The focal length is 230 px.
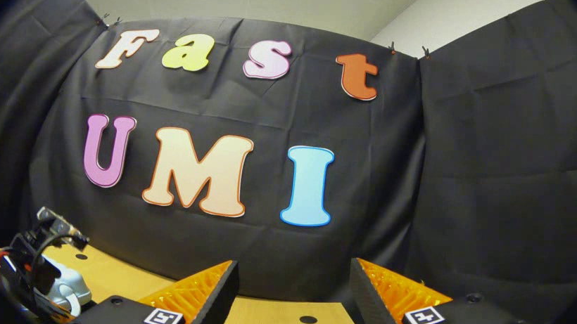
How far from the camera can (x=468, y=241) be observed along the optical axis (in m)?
0.541

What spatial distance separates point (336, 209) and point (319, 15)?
219.9cm

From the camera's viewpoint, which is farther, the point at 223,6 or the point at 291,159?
the point at 223,6

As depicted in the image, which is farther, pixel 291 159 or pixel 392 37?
pixel 392 37

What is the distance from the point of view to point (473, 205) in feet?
1.867

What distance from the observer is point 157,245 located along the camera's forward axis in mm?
636

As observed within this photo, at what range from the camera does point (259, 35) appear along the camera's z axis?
0.890 meters

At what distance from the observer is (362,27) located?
6.336 feet

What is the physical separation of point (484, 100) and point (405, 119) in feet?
1.254

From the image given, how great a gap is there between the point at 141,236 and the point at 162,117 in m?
0.494

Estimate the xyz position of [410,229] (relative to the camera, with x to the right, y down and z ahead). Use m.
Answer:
(0.516, 0.327, 0.815)

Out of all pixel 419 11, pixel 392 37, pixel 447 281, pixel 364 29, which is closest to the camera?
pixel 447 281

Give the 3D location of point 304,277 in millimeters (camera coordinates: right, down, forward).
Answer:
(52, 458, 690)

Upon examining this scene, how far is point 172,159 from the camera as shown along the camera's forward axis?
2.311 ft

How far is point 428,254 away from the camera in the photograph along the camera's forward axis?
684 mm

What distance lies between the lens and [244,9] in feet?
5.971

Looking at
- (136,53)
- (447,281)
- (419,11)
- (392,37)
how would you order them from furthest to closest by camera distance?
(392,37), (419,11), (136,53), (447,281)

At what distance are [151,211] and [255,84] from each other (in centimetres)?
66.3

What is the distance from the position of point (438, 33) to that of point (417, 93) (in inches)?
28.61

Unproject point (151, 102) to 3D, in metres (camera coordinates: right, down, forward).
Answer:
(-0.531, -0.257, 0.727)

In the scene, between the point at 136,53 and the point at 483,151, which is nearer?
the point at 483,151

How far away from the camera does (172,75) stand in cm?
77.6

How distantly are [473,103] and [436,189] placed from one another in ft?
1.410
